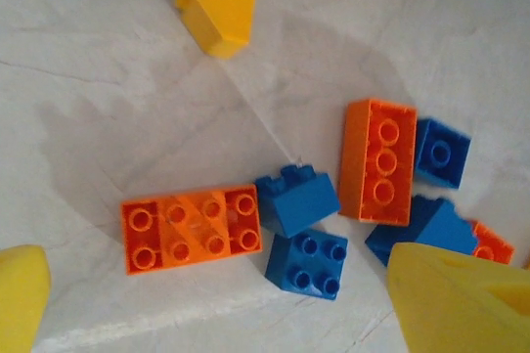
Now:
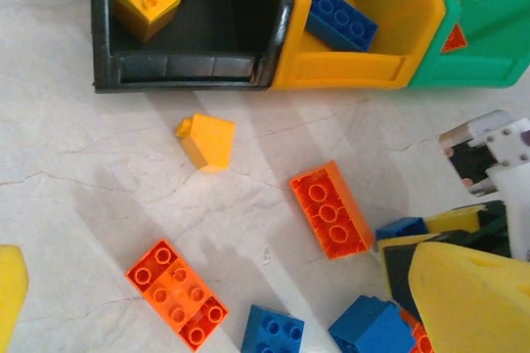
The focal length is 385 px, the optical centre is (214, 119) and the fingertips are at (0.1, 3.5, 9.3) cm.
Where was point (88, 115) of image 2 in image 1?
out of view
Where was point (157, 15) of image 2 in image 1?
out of view
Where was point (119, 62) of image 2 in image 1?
out of view
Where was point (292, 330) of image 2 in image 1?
[334, 250]
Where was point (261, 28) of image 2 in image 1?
out of view
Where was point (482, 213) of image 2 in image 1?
out of view
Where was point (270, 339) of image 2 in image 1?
[304, 260]
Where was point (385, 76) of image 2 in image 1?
out of view
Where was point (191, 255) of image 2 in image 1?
[201, 165]
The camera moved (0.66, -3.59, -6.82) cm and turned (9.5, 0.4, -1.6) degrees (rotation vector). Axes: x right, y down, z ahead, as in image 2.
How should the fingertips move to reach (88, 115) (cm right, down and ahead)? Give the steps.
In image 1: out of view, so can't triangulate
Depth ~ 26.1 cm
Right of the camera = (x - centre x) * depth / focal length = (88 - 214) * 26.1 / 385 = -8.5 cm
Down from the camera = (y - centre y) * depth / focal length = (115 - 119) * 26.1 / 385 = -0.3 cm
Offset = (right, down, depth) - fingertips = (-8.5, -0.3, 26.1) - (0.1, 3.5, 9.3) = (-8.6, -3.8, 16.8) cm
Would the fingertips close on that exact spot? no
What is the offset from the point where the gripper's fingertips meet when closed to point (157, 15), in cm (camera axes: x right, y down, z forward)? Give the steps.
In image 1: out of view, so can't triangulate
Depth ~ 24.8 cm
Right of the camera = (x - centre x) * depth / focal length = (157 - 214) * 24.8 / 385 = -3.7 cm
Down from the camera = (y - centre y) * depth / focal length = (15 - 119) * 24.8 / 385 = -6.7 cm
Offset = (right, down, depth) - fingertips = (-3.7, -6.7, 24.8) - (0.1, 3.5, 9.3) = (-3.8, -10.2, 15.5) cm
Would the fingertips close on that exact spot? no
